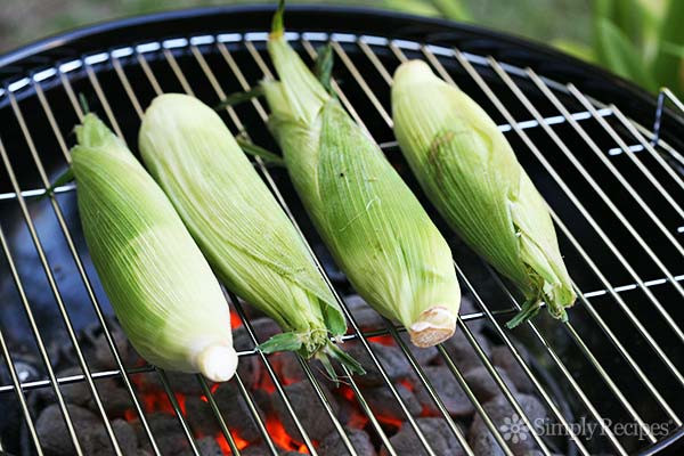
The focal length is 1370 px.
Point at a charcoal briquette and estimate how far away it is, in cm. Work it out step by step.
Position in the image: (306, 410)
Edges: (274, 393), (333, 429)
Size in pixels = sqrt((333 - 274)**2 + (429 - 393)**2) = 69 px
Real size ~ 4.6 cm
Distance = focal length * real size / size in pixels = 1370 * 4.6 / 69 = 91.3 cm
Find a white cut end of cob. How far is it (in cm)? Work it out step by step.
Position in the image: (432, 326)
Edges: (410, 340), (453, 314)
Size in pixels = sqrt((453 - 410)**2 + (340 - 314)**2) = 50 px
Real size ~ 3.0 cm
Distance = focal length * real size / size in pixels = 1370 * 3.0 / 50 = 82.2 cm
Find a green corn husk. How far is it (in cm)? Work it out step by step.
Position in the image: (239, 226)
Edges: (155, 98), (360, 372)
Size in pixels = sqrt((360 - 155)**2 + (372 - 98)**2) = 342 px
Real size ~ 22.9 cm
Distance = focal length * real size / size in pixels = 1370 * 22.9 / 342 = 91.7 cm
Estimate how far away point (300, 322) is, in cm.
84.9
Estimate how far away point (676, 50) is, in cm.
127.7
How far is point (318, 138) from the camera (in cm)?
97.1
